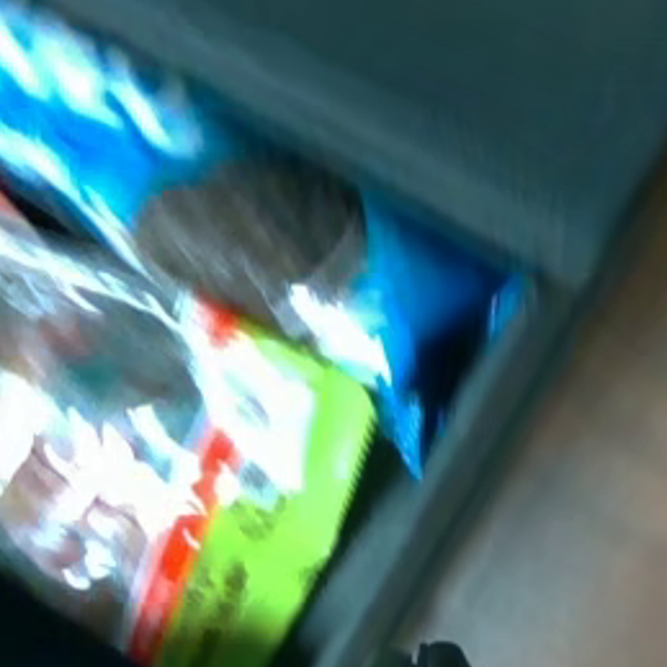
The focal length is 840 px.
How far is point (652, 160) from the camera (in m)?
0.091
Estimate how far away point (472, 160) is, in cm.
9.3
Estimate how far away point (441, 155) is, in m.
0.094
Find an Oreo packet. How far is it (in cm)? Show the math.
Location: (212, 209)
Endpoints: (109, 246), (207, 110)
Apparent size = sqrt((207 - 109)^2 + (246 - 110)^2) = 168 px
Real size: about 3.2 cm
Depth = focal length * real size / apparent size = 840 * 3.2 / 168 = 16.0 cm
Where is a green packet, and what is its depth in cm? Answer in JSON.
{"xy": [109, 433], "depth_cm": 19.1}
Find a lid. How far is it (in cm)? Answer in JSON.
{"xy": [488, 70], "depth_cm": 9.4}
